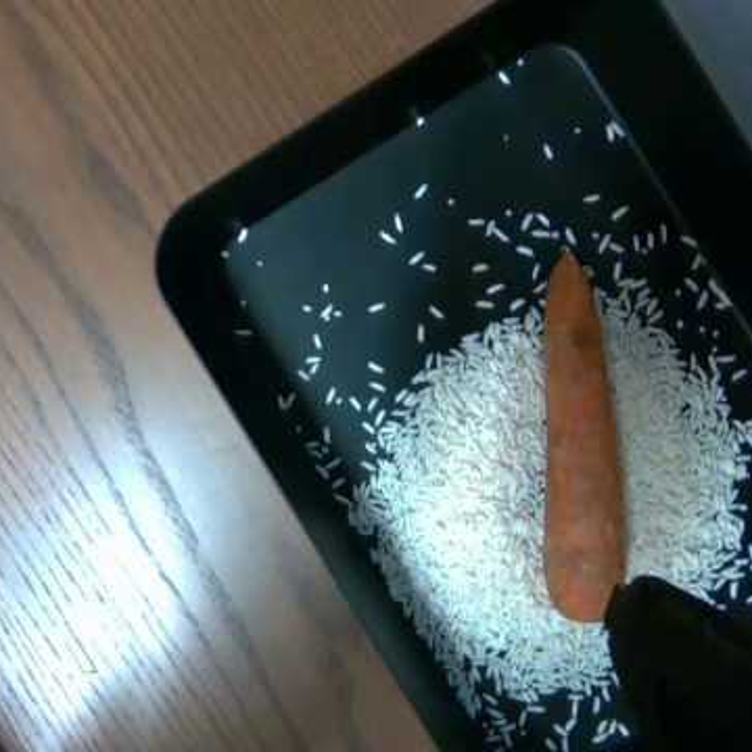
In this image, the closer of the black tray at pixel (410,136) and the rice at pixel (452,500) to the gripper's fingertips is the rice.
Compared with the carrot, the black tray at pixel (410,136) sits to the left in the photo.
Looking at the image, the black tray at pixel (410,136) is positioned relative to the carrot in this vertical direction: up.
